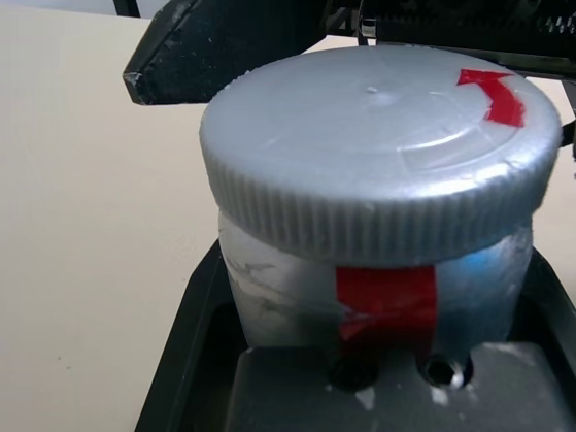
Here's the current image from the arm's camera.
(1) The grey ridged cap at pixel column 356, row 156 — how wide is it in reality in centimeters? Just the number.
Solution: 5.4
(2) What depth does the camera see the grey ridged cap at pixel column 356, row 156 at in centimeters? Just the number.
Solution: 5.9
